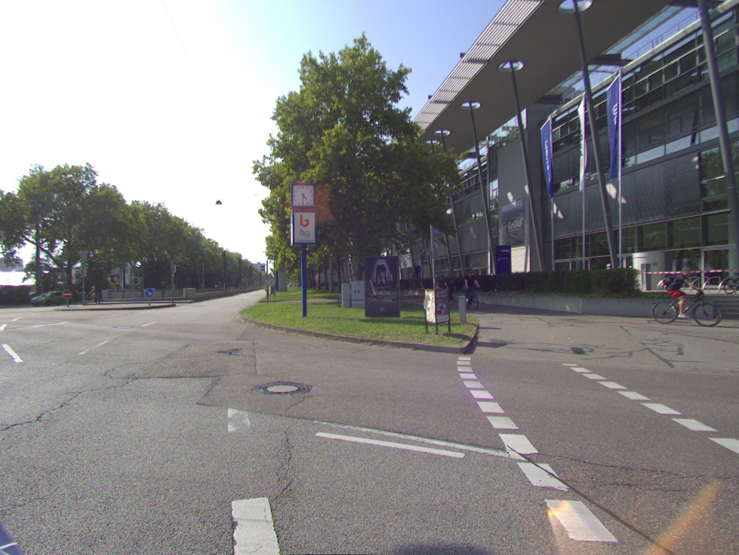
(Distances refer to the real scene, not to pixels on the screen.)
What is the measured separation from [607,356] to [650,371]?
4.67 feet

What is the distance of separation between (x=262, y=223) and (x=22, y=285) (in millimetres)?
40728

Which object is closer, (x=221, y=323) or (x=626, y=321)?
(x=626, y=321)

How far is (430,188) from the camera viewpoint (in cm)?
2824

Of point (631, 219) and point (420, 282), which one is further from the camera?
point (420, 282)

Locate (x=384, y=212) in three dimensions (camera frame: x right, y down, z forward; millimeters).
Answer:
(910, -3856, 28489)

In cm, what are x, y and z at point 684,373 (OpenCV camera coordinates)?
(528, 157, 817)

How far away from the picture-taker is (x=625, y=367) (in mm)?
9140

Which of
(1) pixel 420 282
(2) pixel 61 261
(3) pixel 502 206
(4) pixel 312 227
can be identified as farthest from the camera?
(2) pixel 61 261

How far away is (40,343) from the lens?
10806mm

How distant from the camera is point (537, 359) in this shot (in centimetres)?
989

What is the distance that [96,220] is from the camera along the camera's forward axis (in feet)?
174

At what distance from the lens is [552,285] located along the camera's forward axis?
77.4ft

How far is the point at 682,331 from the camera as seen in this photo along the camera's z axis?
43.8 ft

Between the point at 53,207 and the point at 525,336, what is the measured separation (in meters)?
58.1

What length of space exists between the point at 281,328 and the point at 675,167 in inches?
1153

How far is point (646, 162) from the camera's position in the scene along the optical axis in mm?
33837

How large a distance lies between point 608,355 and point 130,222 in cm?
5734

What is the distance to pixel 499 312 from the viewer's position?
21.3 m

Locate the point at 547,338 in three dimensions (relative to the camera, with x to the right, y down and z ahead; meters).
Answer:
(4.73, 1.58, 12.72)

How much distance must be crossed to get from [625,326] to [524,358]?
254 inches

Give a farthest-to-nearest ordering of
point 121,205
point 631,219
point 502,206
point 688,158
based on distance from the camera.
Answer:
point 121,205 → point 502,206 → point 631,219 → point 688,158

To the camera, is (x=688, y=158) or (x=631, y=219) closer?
(x=688, y=158)
